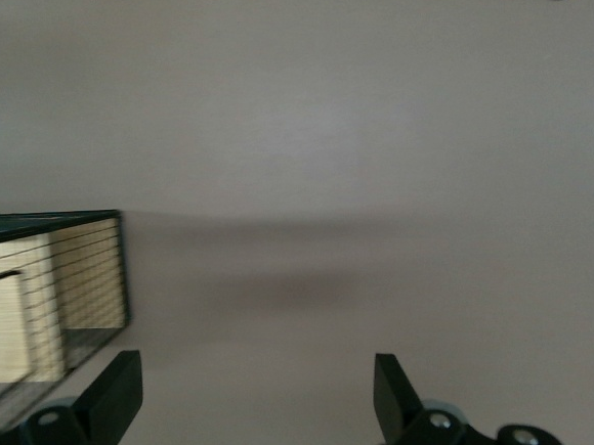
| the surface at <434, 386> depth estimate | 55.0 centimetres |
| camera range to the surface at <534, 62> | 49.3 centimetres |
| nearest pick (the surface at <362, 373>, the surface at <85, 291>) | The surface at <85, 291> |
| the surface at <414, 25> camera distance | 49.0 centimetres |
